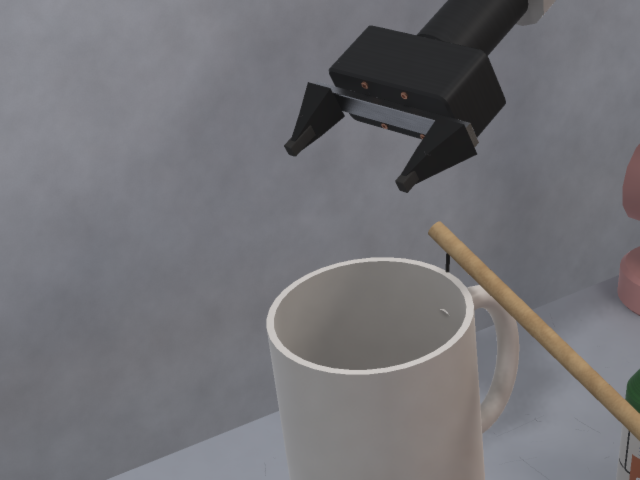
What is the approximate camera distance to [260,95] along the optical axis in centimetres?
125.7

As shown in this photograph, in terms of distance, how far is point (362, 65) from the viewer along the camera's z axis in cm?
92.6

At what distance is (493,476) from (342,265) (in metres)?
0.494

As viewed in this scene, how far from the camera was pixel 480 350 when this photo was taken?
1243mm

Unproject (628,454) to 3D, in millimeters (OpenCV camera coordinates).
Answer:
(210, 146, 996)

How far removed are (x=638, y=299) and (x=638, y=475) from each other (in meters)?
0.324

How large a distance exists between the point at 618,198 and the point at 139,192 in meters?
0.630

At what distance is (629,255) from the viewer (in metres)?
1.331

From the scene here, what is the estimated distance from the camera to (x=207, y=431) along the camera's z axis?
135.7 centimetres

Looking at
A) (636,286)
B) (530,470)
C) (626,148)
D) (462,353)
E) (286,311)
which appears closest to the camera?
(462,353)

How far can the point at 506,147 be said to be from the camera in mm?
1476

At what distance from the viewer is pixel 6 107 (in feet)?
3.637

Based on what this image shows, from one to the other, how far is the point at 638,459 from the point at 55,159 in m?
0.500

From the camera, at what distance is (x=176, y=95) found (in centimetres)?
120.2

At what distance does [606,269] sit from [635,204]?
0.383 metres

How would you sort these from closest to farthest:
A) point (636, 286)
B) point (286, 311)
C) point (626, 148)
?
point (286, 311)
point (636, 286)
point (626, 148)

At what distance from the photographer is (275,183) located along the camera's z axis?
51.27 inches

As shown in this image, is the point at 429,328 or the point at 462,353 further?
the point at 429,328

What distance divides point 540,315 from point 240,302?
269 mm

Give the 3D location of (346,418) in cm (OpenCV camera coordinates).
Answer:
(1.0, 6.9, 56.8)

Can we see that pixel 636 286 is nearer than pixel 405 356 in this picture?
No

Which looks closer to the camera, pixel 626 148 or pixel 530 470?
pixel 530 470

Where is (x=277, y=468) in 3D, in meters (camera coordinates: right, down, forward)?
(-0.031, 0.169, 1.083)
